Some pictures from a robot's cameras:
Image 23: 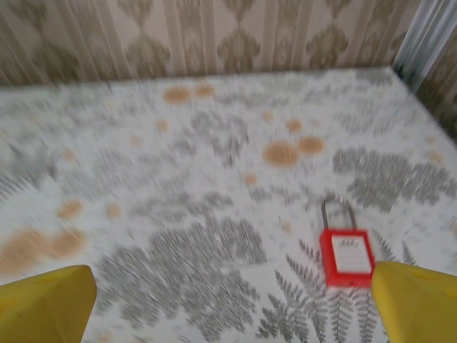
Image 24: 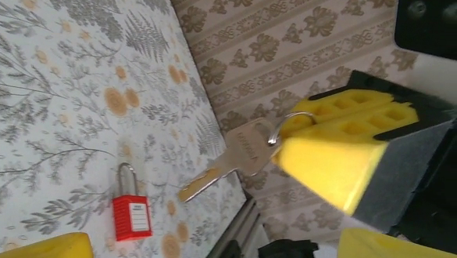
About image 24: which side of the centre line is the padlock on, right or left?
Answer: Left
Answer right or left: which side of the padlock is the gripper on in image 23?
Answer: Left
